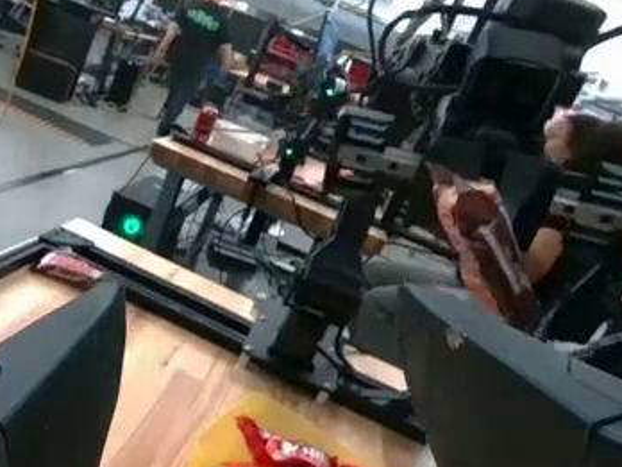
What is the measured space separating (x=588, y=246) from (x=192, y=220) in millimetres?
2578

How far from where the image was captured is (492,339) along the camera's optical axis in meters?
0.087

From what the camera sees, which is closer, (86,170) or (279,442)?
(279,442)

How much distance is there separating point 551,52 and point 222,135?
1.743 metres

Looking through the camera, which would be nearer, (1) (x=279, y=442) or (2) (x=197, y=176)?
(1) (x=279, y=442)

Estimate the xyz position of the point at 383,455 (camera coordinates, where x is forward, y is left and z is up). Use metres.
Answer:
(0.696, -0.079, -0.254)

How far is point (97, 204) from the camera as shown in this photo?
3490mm

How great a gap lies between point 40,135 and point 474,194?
468.1 cm

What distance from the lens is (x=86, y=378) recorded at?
3.08 inches

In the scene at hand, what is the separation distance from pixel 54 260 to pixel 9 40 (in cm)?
568.6

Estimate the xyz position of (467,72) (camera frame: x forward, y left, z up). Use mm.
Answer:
(371, -94, 99)

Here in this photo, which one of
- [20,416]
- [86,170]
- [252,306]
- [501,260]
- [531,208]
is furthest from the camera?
[86,170]

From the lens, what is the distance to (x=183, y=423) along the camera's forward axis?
0.581 m

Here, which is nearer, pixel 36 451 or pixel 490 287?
pixel 36 451

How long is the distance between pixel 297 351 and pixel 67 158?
381.2cm

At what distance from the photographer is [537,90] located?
352 mm

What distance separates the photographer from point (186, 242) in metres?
2.825

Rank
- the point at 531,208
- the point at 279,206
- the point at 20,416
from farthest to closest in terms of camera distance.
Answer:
the point at 279,206 → the point at 531,208 → the point at 20,416

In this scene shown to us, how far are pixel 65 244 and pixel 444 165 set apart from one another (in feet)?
1.995

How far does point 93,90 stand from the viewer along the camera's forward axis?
5.616 metres

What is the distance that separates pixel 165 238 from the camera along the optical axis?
2252mm

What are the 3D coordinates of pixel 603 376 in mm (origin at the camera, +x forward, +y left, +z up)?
(78, -35, -17)

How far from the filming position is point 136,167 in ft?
15.058
